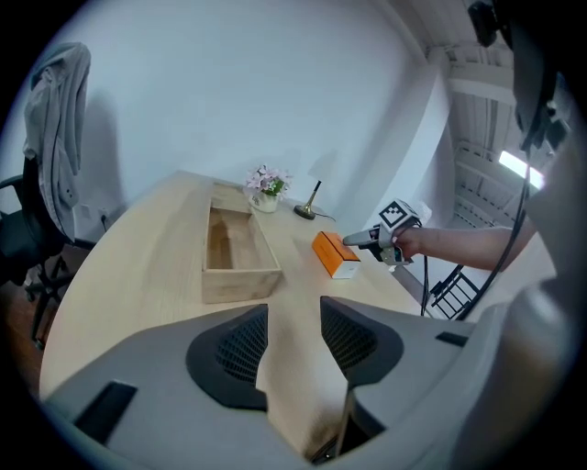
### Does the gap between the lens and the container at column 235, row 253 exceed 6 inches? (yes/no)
yes

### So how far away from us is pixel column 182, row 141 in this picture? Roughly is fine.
19 inches

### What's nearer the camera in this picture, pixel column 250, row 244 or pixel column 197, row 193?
pixel column 250, row 244

